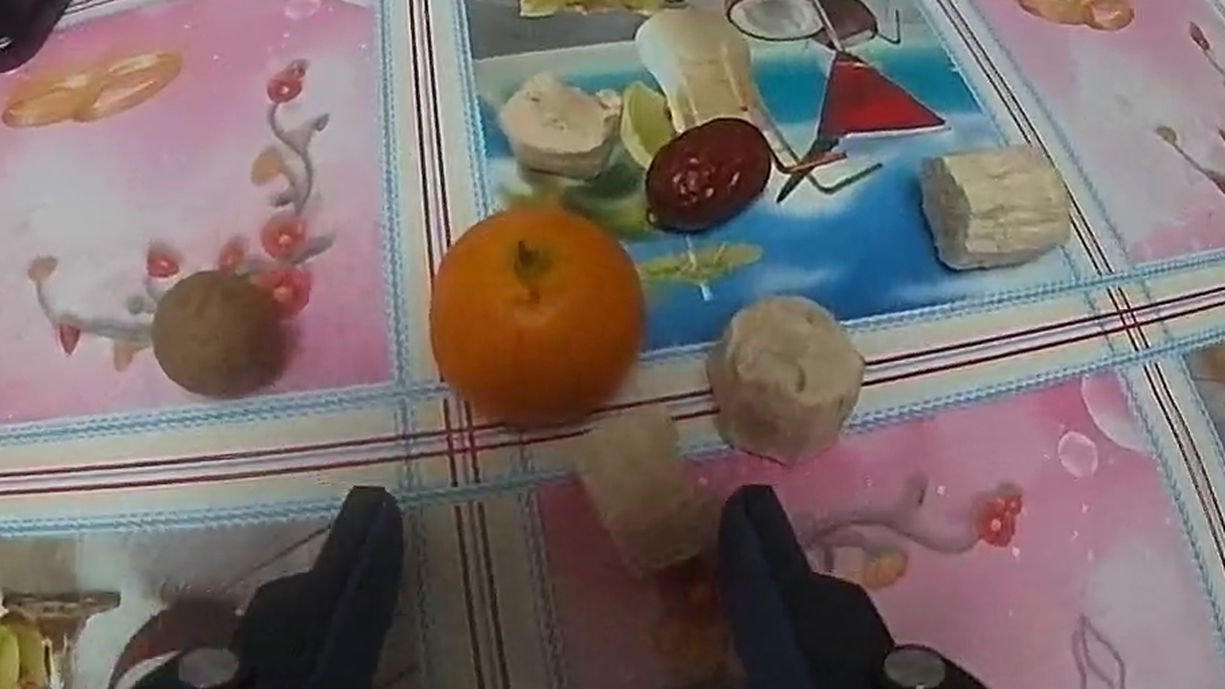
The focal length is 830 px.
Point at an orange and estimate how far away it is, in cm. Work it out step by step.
Pixel: (535, 320)
Opposite edges: (536, 204), (536, 425)
Span in the image = 425 − 204 = 221 px
Physical span ≈ 3.5 cm
Depth = focal length × physical span / span in the image = 830 × 3.5 / 221 = 13.1 cm
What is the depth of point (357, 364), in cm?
14.9
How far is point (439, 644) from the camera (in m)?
0.121
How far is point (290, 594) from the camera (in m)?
0.089
